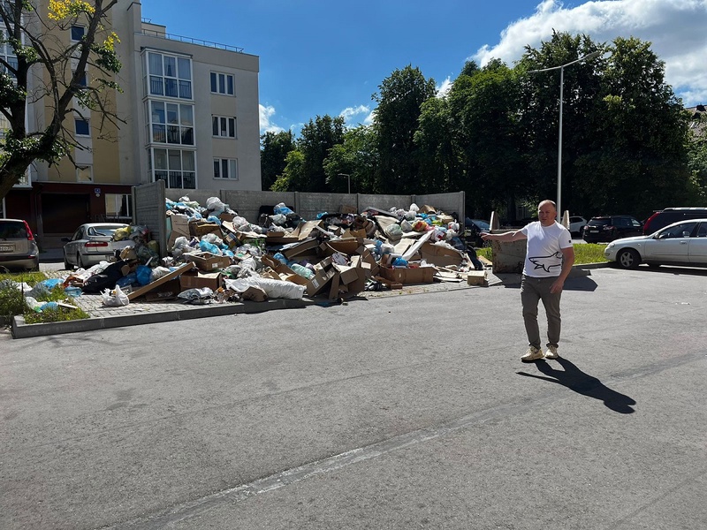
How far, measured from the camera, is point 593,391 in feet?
16.0

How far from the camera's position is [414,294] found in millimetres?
11727

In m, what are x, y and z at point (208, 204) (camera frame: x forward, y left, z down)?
(14.56, 4.09, -1.70)

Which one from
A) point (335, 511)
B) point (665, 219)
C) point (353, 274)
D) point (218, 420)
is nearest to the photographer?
point (335, 511)

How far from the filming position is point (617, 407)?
448 centimetres

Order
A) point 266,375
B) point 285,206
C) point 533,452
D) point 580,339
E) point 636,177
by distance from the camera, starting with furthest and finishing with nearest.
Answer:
point 636,177 → point 285,206 → point 580,339 → point 266,375 → point 533,452

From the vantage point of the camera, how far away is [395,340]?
712 cm

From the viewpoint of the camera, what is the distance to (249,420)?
425 centimetres

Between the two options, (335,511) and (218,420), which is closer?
(335,511)

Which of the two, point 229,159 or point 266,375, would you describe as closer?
point 266,375

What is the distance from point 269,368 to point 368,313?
385cm

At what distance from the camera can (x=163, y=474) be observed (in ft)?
11.0

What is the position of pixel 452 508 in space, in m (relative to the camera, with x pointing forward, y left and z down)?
(2.94, -0.56, 1.38)

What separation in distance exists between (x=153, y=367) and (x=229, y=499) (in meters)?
3.24

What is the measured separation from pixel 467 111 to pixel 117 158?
81.9 feet

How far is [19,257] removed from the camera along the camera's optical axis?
1434cm

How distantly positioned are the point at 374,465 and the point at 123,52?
39265 millimetres

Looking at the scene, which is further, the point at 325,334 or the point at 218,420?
the point at 325,334

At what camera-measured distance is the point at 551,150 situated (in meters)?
36.1

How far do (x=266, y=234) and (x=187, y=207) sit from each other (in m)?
2.23

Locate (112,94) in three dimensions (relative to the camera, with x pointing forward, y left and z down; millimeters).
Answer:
(34062, 15831, -11242)

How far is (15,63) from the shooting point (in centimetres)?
2897

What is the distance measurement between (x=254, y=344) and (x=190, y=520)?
13.9 feet
